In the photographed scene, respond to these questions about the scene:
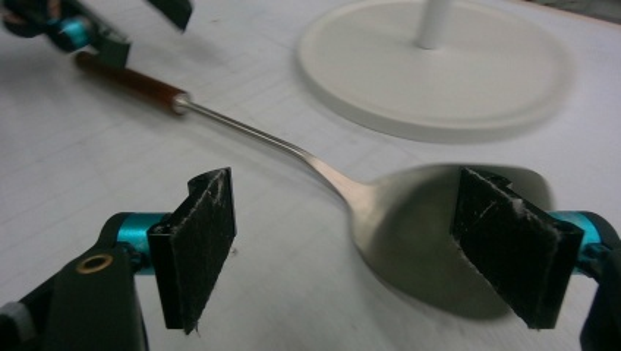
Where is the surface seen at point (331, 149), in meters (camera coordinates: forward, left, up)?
(0.193, -0.013, 0.015)

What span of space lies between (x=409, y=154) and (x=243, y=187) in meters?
0.098

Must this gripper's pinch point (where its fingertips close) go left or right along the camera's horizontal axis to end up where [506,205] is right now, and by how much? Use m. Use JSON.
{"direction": "right", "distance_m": 0.039}

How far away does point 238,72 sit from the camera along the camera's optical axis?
0.256m

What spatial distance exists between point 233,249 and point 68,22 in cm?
16.2

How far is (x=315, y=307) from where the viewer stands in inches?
5.18

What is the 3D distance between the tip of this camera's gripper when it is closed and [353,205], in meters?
0.055

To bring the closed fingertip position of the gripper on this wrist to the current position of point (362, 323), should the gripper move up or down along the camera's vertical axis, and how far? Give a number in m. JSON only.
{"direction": "down", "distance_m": 0.053}

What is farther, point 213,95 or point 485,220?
point 213,95

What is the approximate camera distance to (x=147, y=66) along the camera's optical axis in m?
0.268

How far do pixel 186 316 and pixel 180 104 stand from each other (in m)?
0.170

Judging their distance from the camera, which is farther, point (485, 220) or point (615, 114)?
point (615, 114)

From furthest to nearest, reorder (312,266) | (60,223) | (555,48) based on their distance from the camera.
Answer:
(555,48) > (60,223) > (312,266)

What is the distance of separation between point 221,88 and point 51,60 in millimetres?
170

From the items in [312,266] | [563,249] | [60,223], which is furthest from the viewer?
[60,223]

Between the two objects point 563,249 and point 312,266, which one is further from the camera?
point 312,266

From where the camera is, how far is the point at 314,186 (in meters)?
0.175

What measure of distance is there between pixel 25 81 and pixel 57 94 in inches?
1.63

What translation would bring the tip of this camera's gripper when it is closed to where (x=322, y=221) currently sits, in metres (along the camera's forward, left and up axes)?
(0.047, 0.002, -0.017)

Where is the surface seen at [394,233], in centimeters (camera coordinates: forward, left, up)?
(15.3, -4.1, -2.8)

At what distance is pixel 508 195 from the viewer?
0.254 ft

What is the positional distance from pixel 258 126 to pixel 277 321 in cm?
12.4

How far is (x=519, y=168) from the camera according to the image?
177 millimetres

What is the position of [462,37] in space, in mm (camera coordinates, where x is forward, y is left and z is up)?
(260, -125, 113)

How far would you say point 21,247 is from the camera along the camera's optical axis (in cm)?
15.5

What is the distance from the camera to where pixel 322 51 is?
250mm

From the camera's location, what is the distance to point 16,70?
0.886 ft
